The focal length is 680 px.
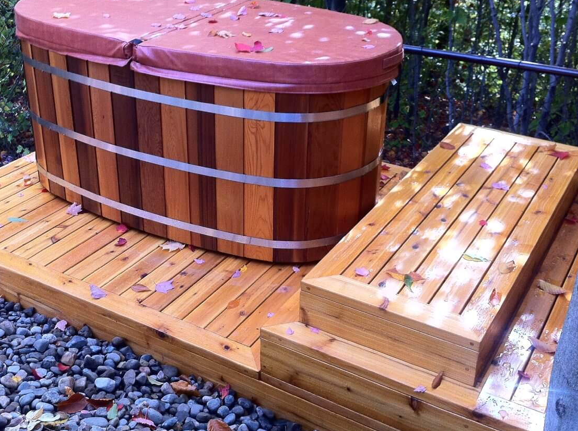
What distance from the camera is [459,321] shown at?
90.2 inches

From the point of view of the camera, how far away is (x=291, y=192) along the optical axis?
2.91 m

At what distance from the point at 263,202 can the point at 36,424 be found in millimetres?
1244

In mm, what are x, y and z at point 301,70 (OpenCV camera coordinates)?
(47, -570, 2636)

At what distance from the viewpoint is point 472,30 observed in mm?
5485

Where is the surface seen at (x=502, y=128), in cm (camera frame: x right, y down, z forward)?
(169, -69, 538)

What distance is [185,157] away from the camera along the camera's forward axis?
118 inches

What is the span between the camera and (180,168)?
3038mm

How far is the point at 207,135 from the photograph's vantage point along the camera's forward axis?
289cm

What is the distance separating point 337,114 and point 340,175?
0.96ft

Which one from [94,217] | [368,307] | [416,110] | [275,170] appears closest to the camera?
[368,307]

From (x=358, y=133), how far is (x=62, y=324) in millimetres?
1552

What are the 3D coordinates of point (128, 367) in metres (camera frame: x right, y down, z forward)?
(-0.66, 0.62, 2.80)

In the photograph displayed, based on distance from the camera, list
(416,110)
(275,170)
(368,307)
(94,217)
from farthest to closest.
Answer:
(416,110) → (94,217) → (275,170) → (368,307)

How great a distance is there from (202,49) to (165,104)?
305 mm

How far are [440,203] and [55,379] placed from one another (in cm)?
180

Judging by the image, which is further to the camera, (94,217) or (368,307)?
(94,217)

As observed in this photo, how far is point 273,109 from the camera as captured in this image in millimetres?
2737

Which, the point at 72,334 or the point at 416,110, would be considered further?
the point at 416,110

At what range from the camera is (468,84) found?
4.38m

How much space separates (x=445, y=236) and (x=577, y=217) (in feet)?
3.26

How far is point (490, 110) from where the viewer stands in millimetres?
5650

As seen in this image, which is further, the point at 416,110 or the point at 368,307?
the point at 416,110
